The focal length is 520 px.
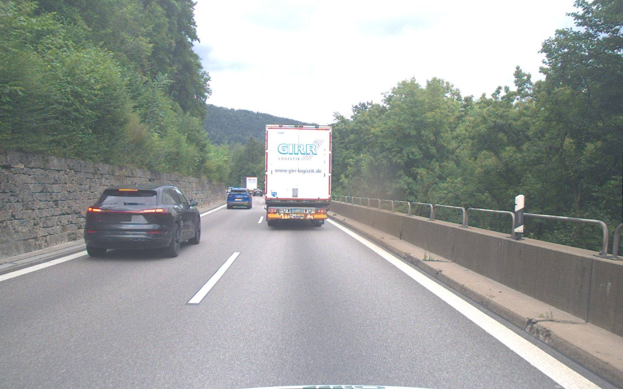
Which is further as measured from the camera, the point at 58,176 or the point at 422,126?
the point at 422,126

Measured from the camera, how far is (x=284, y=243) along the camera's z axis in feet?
51.0

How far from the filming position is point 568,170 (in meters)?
15.7

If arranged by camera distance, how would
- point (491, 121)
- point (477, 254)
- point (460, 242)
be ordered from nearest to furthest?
1. point (477, 254)
2. point (460, 242)
3. point (491, 121)

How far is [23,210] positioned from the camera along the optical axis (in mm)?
11998

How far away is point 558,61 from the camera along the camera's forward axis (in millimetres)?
14892

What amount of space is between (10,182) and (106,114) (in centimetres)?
647

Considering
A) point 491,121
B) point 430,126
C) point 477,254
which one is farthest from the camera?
point 430,126

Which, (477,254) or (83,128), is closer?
(477,254)

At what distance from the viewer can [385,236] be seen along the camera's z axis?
55.3 ft

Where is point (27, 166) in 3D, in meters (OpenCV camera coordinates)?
(-7.00, -0.58, 12.69)

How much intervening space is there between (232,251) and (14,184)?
5.25m

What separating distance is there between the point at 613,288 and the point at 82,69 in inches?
564

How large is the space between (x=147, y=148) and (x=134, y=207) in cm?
1516

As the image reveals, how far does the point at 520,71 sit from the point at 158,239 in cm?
1795

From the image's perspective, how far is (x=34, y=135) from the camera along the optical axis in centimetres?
1361

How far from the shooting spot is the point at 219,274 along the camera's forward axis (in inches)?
384

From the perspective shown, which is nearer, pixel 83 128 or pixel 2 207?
pixel 2 207

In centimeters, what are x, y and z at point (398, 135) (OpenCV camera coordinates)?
(629, -405, 4012)

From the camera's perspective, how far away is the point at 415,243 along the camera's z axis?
1414 cm

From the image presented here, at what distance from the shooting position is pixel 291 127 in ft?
64.3

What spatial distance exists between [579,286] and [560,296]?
1.44ft

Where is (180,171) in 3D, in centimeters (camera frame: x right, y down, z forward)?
(-847, -119, 3262)
